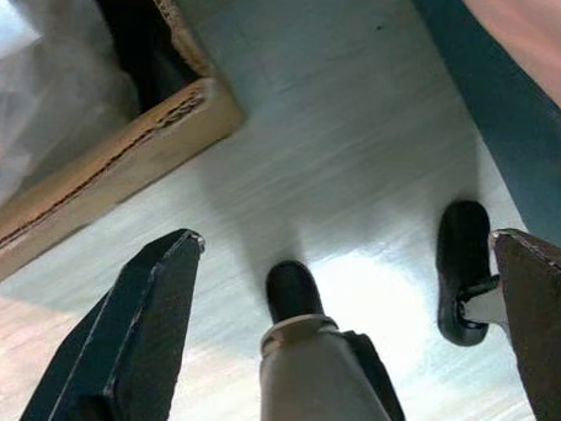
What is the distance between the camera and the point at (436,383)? 67.6 cm
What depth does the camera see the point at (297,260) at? 67.0 cm
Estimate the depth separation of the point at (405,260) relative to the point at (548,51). 44.6 cm
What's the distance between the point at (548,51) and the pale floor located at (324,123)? 44.1 cm
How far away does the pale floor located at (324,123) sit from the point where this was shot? 65.9 cm
